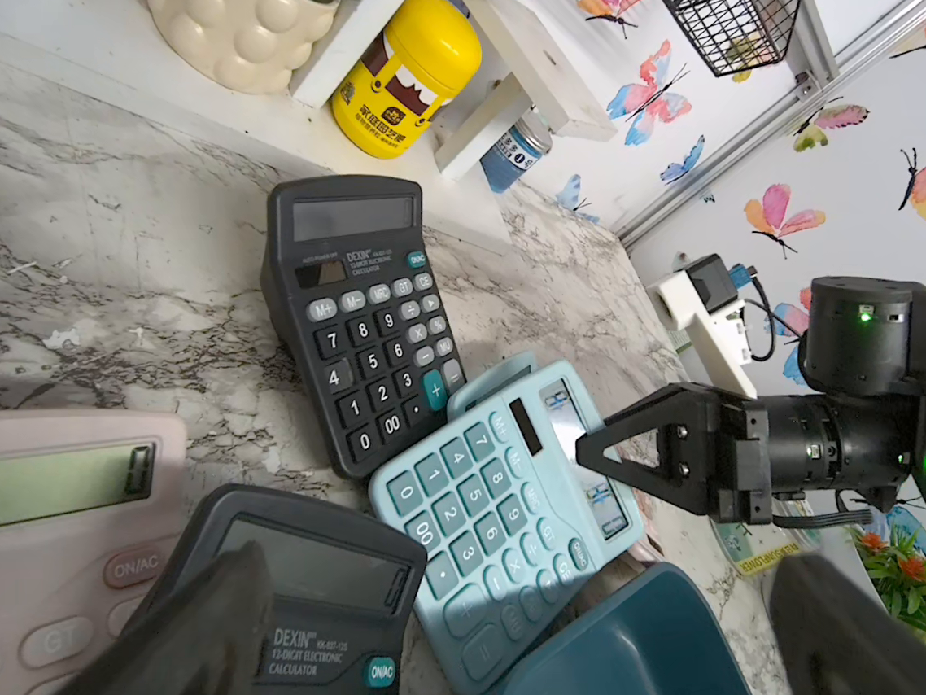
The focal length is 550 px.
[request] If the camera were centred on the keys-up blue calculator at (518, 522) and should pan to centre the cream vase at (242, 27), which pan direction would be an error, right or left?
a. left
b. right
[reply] b
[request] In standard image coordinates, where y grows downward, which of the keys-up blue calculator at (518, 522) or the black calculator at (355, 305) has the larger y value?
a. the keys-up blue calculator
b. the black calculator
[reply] a
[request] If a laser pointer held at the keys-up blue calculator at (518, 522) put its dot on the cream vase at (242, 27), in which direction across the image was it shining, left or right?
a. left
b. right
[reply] a
